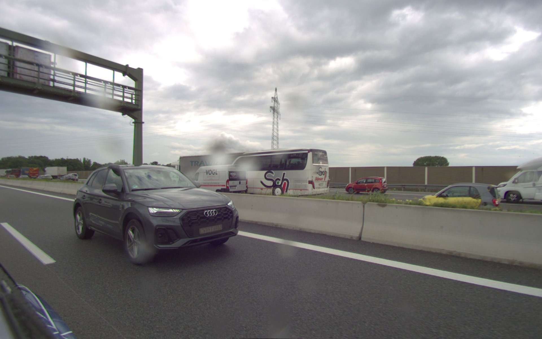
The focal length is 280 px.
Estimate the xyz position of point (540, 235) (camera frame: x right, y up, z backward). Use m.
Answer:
(4.25, -1.01, -4.37)

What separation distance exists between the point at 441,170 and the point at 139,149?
35.0 meters

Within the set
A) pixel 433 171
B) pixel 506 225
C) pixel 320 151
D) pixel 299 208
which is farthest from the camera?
pixel 433 171

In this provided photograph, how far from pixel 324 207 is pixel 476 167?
117 ft

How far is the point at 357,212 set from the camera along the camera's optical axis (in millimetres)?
6329

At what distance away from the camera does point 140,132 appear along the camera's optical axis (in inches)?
733

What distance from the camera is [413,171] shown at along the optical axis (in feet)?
123

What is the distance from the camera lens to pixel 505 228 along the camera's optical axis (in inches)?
181

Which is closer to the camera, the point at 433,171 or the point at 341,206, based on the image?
the point at 341,206

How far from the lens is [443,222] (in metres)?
5.18

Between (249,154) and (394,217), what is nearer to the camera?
(394,217)

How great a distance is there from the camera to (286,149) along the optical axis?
67.3ft

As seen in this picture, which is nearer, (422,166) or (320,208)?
(320,208)

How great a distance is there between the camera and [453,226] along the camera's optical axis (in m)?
5.10

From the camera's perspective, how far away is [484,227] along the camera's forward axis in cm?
481

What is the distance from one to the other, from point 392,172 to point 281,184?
24.6 m

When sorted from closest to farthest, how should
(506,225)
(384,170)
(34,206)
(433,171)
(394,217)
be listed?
1. (506,225)
2. (394,217)
3. (34,206)
4. (433,171)
5. (384,170)

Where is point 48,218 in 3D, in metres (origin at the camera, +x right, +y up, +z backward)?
(-7.42, -1.64, -9.57)

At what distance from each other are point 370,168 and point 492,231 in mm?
37601

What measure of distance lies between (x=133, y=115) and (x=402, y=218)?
17.6m

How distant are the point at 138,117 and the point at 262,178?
9.62 m

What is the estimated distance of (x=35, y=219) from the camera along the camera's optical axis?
9.32m

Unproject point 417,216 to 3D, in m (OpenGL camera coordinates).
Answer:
(2.94, -0.92, -5.51)
